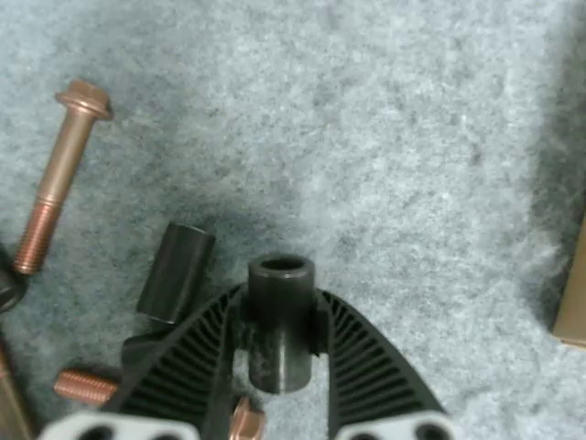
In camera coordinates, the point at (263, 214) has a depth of 15.5 centimetres.
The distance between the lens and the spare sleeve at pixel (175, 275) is 13.8 centimetres.
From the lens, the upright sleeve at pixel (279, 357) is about 11.3 centimetres away.
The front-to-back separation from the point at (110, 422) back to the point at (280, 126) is 9.1 centimetres.
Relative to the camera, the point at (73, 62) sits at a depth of 17.0 centimetres.
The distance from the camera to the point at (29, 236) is 14.8 centimetres.
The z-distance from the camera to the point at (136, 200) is 15.7 centimetres.
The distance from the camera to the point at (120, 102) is 16.5 centimetres.
